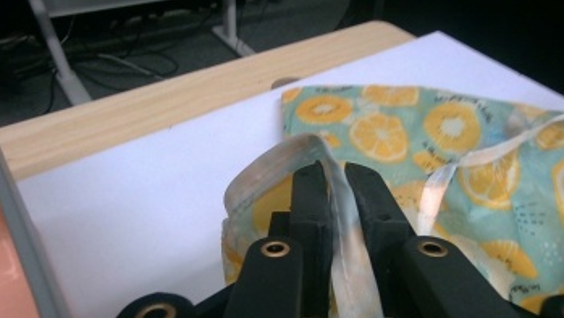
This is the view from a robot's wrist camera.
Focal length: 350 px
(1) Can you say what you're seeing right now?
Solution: My black gripper fingers are around a pale strap, with fabric printed with orange slices lying on a white surface and a light wooden edge and dark floor behind it.
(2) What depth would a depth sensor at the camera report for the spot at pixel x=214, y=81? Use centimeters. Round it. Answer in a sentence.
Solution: From the viewpoint of this photo, the spot at pixel x=214, y=81 is 39 cm away.
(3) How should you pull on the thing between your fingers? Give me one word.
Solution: Gently
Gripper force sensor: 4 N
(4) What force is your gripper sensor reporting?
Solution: My gripper force sensor reads 4 N.
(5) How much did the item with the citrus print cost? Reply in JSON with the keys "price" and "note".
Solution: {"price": null, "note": "I can't tell the price from the photo."}
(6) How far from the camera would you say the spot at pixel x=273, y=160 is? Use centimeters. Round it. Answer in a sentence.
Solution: From where the picture was taken, the spot at pixel x=273, y=160 is about 13 cm away.
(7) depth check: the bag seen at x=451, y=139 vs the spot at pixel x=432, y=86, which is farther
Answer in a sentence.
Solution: Measured from the camera, the farther of the bag seen at x=451, y=139 and the spot at pixel x=432, y=86 is the spot at pixel x=432, y=86.
